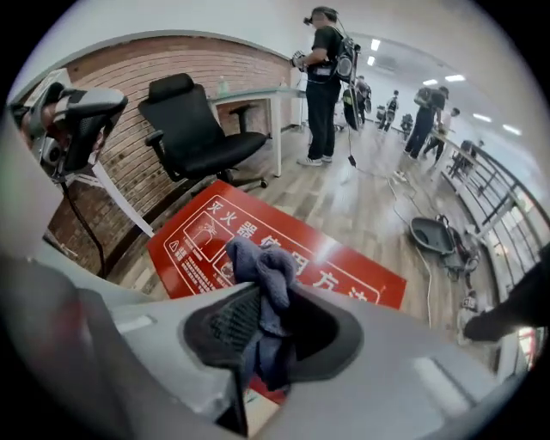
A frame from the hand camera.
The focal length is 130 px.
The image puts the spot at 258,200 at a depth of 20cm.
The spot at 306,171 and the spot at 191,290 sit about 137cm from each other.
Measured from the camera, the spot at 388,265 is 63cm away.
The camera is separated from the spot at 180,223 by 19cm.
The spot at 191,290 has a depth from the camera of 13cm.
